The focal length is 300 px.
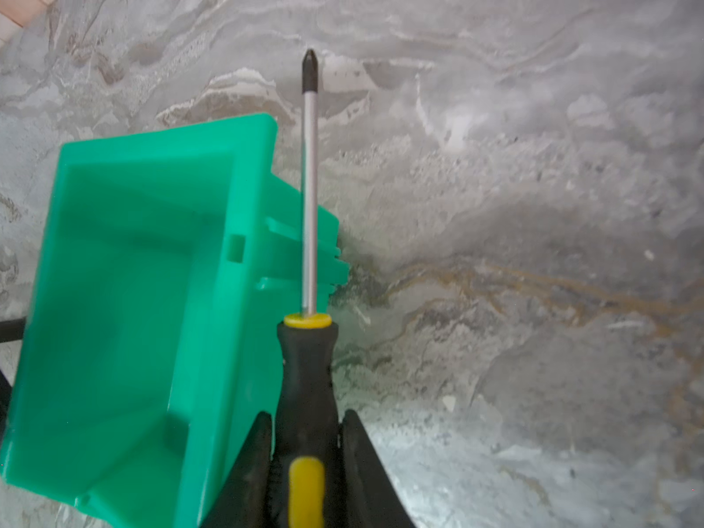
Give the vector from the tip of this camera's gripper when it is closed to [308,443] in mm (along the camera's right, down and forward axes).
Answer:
(4, -7, -21)

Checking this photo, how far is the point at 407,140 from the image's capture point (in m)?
0.148

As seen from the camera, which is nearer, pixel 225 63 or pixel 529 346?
pixel 529 346

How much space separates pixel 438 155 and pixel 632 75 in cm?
6.8

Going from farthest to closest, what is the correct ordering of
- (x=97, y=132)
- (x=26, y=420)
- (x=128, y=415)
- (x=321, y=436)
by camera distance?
(x=97, y=132) → (x=128, y=415) → (x=26, y=420) → (x=321, y=436)

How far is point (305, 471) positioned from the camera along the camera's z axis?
0.070 meters

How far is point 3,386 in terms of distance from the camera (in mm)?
123

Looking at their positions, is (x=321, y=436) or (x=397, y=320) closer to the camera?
(x=321, y=436)

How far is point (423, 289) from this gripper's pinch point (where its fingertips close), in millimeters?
76

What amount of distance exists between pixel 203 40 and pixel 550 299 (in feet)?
0.836

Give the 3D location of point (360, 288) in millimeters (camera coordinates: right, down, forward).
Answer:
(3, 11, 149)

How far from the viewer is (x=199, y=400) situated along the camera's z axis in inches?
3.40

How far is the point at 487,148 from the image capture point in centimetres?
13.8

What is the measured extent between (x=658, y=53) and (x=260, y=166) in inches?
5.86

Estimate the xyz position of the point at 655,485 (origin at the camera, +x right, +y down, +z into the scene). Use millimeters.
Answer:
(97, 67, 115)

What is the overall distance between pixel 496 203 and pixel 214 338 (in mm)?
122

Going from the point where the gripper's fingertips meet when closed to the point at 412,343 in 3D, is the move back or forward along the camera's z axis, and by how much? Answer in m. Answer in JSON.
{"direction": "forward", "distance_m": 0.046}

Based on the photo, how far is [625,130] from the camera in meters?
0.125

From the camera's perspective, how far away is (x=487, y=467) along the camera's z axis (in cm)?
12.8

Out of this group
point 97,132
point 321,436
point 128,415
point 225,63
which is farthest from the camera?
point 97,132

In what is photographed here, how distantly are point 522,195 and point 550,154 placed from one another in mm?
18

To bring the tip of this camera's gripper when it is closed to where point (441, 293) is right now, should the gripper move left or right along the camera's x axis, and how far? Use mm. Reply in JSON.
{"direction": "right", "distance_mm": 54}

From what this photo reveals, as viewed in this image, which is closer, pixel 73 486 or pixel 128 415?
pixel 73 486

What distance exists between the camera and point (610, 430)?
0.390ft

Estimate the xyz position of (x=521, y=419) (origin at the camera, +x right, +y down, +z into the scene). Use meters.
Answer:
(0.064, 0.056, 0.126)

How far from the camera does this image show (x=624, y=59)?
0.127 meters

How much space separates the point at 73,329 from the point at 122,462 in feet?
0.240
